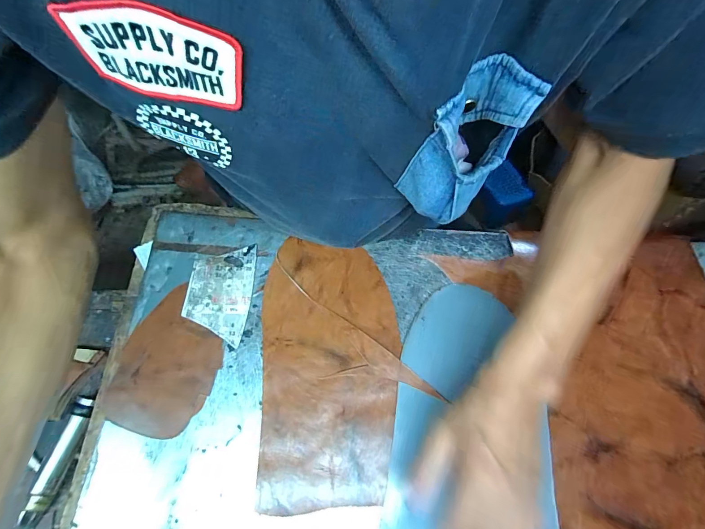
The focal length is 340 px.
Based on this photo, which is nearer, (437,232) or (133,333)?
(133,333)

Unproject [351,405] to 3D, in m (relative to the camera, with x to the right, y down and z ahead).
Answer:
(-0.001, 0.149, 0.360)

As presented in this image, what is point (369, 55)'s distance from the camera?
169 millimetres

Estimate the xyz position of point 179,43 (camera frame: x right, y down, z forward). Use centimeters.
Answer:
(-8.1, -10.3, 15.9)

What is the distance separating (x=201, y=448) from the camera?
34.2cm

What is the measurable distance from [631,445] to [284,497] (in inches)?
13.54

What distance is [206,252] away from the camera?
0.419m

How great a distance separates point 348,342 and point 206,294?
6.83 inches

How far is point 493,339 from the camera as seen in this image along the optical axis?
0.383 meters

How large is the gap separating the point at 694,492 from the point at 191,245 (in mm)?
584

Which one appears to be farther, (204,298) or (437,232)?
(437,232)

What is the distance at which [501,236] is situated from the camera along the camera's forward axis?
1.456 feet

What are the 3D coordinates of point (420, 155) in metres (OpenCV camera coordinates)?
(0.045, -0.071, 0.229)

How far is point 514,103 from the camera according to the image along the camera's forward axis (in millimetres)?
197

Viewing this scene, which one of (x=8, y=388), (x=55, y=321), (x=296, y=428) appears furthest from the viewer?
(x=296, y=428)

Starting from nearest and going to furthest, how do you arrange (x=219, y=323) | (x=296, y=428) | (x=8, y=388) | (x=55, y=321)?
(x=8, y=388) → (x=55, y=321) → (x=296, y=428) → (x=219, y=323)

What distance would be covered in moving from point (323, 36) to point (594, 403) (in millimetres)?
414

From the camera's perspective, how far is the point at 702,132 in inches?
8.96

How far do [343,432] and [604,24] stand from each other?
0.362 meters

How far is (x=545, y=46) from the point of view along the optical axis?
0.179 metres

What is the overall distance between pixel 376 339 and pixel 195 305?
210mm

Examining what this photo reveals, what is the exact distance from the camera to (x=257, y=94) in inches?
7.31

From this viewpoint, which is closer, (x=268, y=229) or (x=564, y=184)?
(x=564, y=184)
